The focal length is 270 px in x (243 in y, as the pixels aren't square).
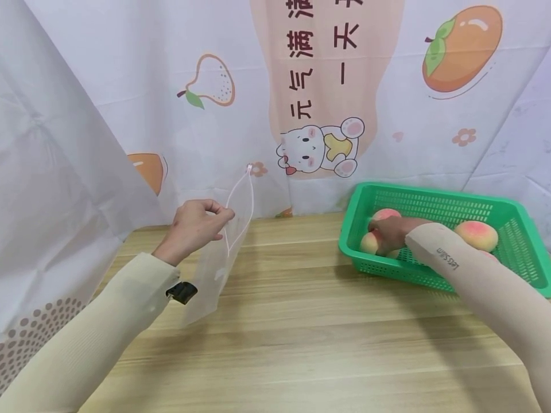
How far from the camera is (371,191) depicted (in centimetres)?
64.6

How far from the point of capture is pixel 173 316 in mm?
533

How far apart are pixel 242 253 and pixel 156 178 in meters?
0.269

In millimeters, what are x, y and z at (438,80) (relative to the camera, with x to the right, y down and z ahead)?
(308, -266, 486)

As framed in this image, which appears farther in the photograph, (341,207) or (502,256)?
(341,207)

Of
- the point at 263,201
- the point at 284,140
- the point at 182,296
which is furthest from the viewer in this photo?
the point at 263,201

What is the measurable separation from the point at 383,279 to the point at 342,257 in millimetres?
99

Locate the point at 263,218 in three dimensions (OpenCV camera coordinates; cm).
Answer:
(-3.2, 3.8, 73.9)

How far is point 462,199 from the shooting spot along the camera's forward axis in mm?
594

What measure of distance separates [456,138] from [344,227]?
33.8 cm

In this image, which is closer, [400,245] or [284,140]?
[400,245]

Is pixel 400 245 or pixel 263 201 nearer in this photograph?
pixel 400 245

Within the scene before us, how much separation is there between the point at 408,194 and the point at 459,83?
274 millimetres

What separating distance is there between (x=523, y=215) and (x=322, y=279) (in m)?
0.430

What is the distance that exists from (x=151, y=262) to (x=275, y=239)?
371mm

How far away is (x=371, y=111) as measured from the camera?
52.2cm

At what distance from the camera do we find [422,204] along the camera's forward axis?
635mm

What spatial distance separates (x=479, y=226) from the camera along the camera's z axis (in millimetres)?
528

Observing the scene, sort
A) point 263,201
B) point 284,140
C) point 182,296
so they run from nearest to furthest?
point 182,296 → point 284,140 → point 263,201

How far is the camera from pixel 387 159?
24.03 inches

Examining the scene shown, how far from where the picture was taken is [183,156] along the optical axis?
1.998 ft

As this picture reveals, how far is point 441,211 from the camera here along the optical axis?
0.622 m

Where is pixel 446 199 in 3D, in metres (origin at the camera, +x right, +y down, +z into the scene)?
(0.407, -0.020, 0.610)
